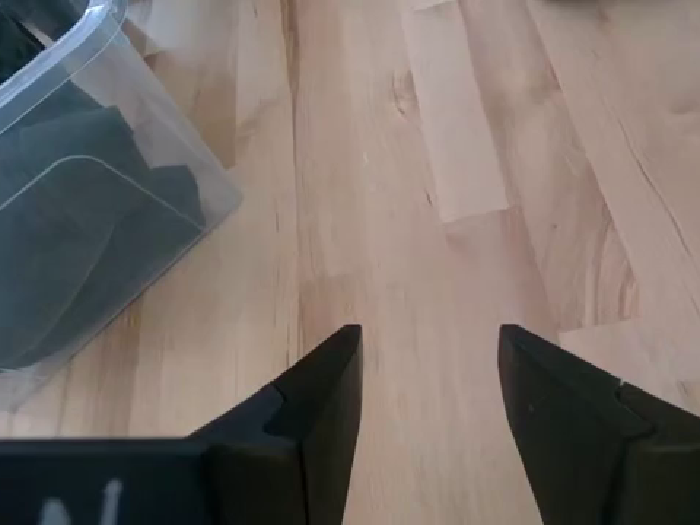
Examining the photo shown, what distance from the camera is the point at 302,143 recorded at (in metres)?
0.341

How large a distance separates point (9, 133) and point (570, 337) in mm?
272

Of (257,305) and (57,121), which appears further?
(257,305)

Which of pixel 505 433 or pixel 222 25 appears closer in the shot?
pixel 505 433

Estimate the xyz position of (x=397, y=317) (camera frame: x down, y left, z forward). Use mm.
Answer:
(31, -27, 263)

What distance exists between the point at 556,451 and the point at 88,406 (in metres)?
0.303

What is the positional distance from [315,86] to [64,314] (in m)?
0.228

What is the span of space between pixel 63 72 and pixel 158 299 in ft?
0.503

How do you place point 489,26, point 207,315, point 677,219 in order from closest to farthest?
point 677,219
point 207,315
point 489,26

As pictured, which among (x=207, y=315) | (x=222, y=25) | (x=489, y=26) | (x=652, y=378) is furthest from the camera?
(x=222, y=25)

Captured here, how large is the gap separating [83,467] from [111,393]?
0.980 ft

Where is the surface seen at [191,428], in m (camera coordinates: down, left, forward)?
(0.093, 0.089, 0.273)

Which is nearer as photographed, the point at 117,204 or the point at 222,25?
the point at 117,204

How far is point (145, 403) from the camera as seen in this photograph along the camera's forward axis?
289 millimetres

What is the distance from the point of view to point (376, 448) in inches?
9.31

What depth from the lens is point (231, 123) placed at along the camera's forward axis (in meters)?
0.371

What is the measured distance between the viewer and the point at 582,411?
0.215 ft

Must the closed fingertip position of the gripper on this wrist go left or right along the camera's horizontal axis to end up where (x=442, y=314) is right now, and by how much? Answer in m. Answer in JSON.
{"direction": "right", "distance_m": 0.032}

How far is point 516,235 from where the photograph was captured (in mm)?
262

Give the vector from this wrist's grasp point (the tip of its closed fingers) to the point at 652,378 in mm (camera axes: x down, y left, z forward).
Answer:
(35, -124, 102)

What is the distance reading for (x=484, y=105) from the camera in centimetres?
30.9

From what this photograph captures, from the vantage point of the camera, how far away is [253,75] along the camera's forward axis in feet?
1.270

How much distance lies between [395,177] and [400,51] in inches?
4.49

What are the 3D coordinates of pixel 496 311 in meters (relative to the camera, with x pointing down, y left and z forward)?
(0.026, -0.079, 0.248)

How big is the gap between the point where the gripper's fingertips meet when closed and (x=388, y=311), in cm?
15.9

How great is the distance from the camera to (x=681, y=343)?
21.2 cm

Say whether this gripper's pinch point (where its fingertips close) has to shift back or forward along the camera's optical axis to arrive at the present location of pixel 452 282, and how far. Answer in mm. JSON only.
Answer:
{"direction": "forward", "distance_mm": 154}
